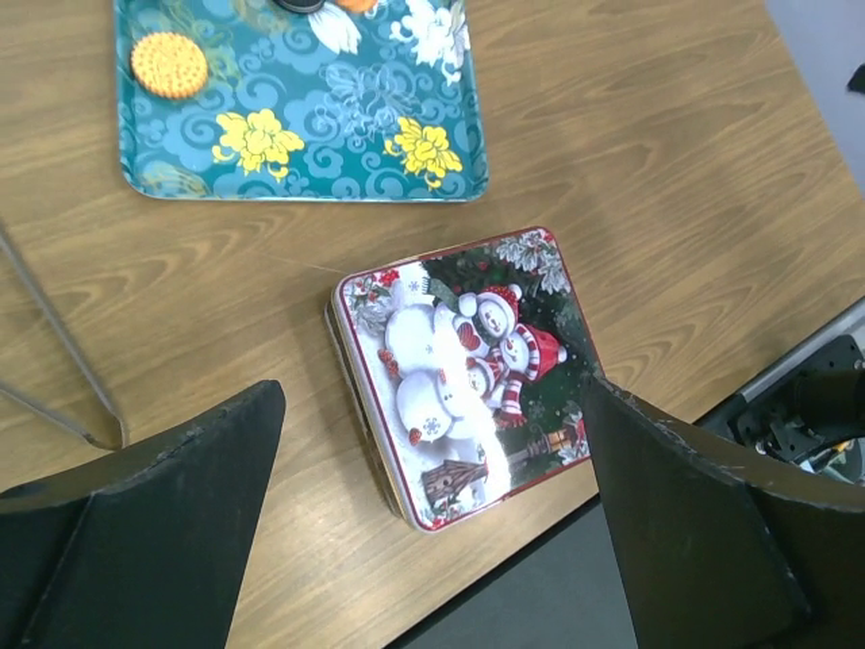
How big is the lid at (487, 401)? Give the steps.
Actual size ≈ 16.6 cm
Edge pixels: (435, 253), (518, 489)
Apparent size = √((518 − 435)² + (489 − 253)²) = 250 px
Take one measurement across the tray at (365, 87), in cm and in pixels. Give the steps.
Actual size ≈ 26.8 cm
Edge pixels: (118, 100), (477, 100)
Apparent size = 477 − 118 = 359 px
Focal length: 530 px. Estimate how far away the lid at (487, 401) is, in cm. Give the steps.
Distance = focal length × actual size ÷ apparent size = 530 × 16.6 ÷ 250 = 35.2 cm
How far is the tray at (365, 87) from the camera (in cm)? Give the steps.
Distance = focal length × actual size ÷ apparent size = 530 × 26.8 ÷ 359 = 39.6 cm
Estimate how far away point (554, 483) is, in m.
0.424
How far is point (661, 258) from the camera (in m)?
0.501
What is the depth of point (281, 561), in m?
0.348
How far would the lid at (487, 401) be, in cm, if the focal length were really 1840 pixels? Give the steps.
Distance = focal length × actual size ÷ apparent size = 1840 × 16.6 ÷ 250 = 122.2 cm
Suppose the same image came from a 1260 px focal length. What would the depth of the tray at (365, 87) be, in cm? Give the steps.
Distance = focal length × actual size ÷ apparent size = 1260 × 26.8 ÷ 359 = 94.1 cm
